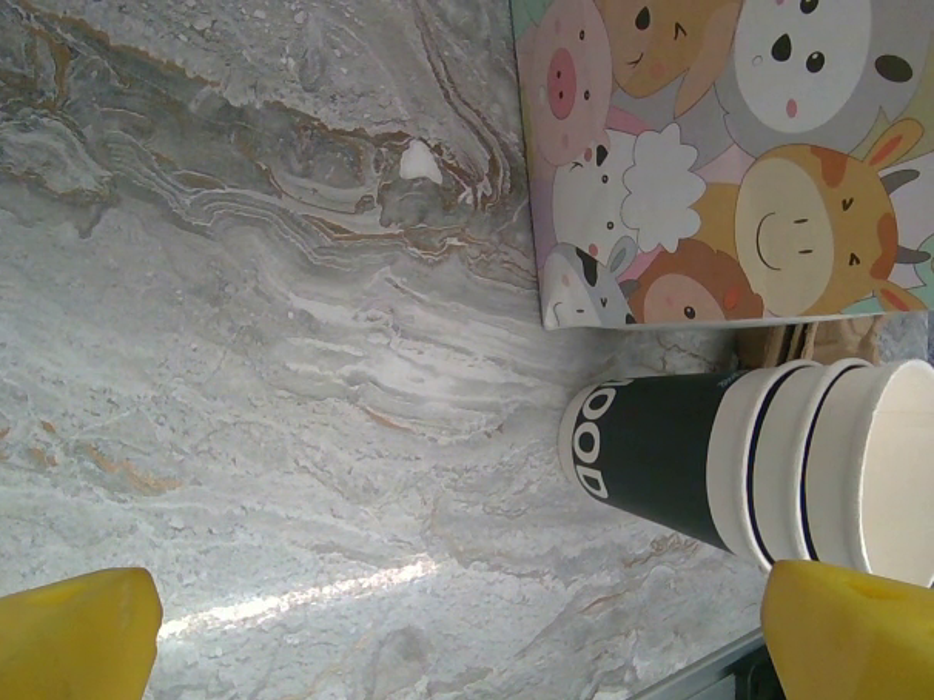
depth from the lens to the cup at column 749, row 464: 21.7 centimeters
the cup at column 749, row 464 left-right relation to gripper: Right
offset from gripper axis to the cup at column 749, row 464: Right: 10.6 centimeters, then down: 5.3 centimeters
